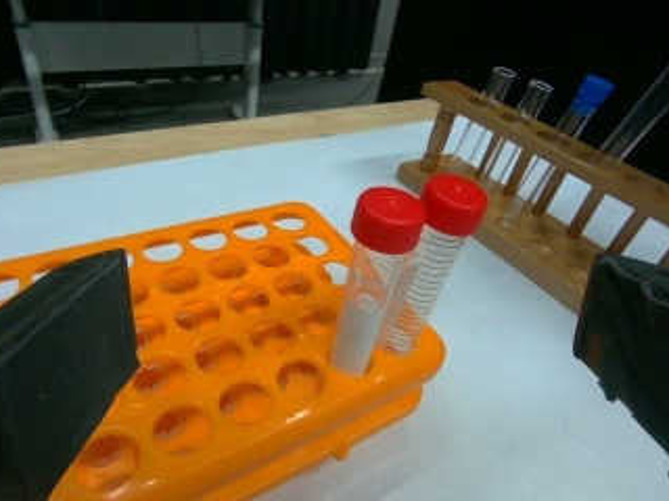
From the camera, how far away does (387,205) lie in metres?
0.134

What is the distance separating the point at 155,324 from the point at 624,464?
0.223 metres

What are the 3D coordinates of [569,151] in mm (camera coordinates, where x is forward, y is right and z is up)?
(288, 145, 62)

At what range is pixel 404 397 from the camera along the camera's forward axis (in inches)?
7.74

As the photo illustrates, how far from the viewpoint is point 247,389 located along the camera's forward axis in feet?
0.533

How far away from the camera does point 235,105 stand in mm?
1960

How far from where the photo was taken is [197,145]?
435 millimetres

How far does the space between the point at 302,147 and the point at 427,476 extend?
304mm

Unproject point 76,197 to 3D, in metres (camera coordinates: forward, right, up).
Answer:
(0.305, -0.179, 0.037)

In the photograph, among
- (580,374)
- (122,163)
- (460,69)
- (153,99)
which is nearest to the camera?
(580,374)

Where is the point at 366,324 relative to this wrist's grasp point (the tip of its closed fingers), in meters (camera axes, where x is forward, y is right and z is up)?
(0.041, 0.007, -0.017)

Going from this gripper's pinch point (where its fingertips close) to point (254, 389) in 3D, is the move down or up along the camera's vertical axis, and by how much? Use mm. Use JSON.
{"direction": "down", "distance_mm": 42}

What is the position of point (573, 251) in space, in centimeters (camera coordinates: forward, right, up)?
(33.2, 17.0, -0.1)

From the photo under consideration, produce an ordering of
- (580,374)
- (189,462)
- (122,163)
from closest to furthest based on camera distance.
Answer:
(189,462) → (580,374) → (122,163)

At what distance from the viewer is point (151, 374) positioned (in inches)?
6.25

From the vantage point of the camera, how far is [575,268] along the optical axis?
31.6cm

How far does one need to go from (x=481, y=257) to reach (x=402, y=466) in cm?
17.8

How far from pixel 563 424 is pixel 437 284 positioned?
0.128 m

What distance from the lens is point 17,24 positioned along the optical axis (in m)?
1.253

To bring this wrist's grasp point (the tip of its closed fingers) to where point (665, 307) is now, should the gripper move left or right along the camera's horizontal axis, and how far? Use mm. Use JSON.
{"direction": "right", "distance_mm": 46}

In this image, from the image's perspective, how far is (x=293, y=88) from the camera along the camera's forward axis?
2.278 m

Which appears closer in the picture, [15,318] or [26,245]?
[15,318]

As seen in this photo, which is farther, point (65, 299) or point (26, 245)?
point (26, 245)

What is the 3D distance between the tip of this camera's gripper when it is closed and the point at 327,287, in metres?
0.095

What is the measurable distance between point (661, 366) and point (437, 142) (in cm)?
32.3

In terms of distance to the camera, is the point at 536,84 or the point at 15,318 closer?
the point at 15,318

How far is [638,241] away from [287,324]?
1.112 feet
